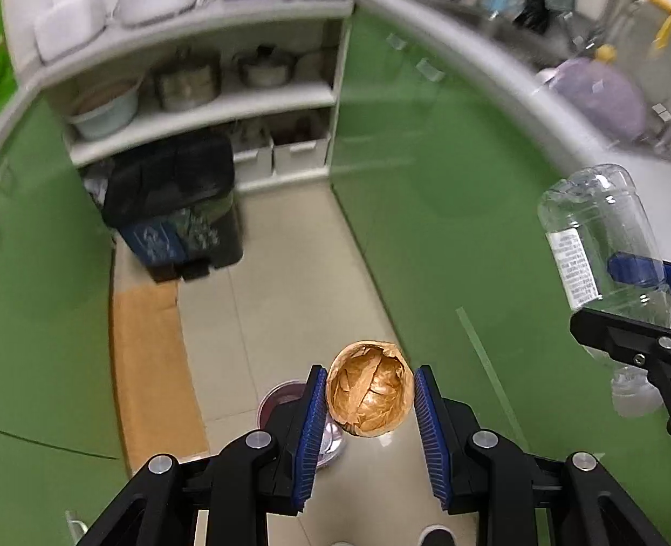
* **crumpled brown paper ball (x, y):** column 371, row 397
* **the black trash bin distance from lens:** 79.4 cm
* **the brown mat distance from lens:** 89.8 cm
* **camera range to the spot at pixel column 555, row 325:** 37.2 cm
* **the spot at pixel column 251, row 450 z distance from camera:** 6.8 cm
